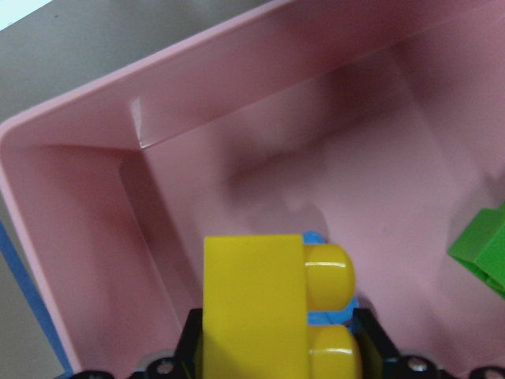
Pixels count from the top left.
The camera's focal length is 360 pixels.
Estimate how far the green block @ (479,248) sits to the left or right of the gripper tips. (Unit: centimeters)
Right 12cm

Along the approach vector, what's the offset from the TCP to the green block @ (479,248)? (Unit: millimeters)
55mm

